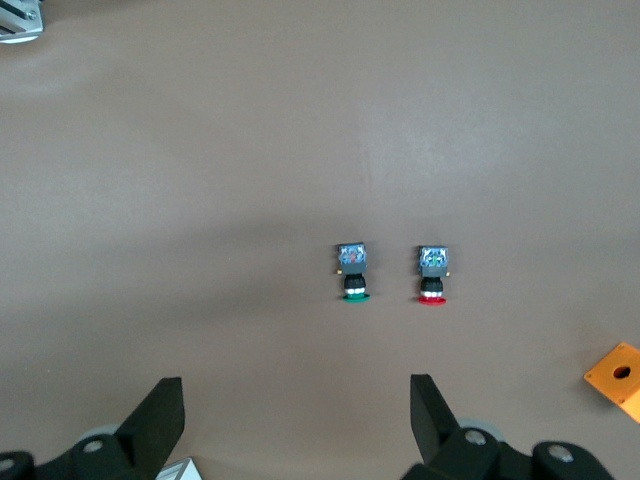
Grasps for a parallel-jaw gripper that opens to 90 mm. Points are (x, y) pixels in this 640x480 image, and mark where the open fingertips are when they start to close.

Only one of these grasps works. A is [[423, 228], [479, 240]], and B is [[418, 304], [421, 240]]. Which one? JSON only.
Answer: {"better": "B", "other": "misses"}

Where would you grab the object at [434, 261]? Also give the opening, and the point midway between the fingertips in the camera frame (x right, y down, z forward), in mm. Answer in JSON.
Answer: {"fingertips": [[409, 273], [454, 272]], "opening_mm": 59, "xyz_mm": [149, 43, 527]}

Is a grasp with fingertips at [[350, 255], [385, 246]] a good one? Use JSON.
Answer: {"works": false, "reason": "finger_hits_object"}

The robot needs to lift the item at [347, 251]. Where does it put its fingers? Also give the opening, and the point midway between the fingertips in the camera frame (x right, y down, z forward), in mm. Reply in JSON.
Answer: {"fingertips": [[334, 271], [373, 269]], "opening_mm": 53, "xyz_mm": [44, 40, 533]}

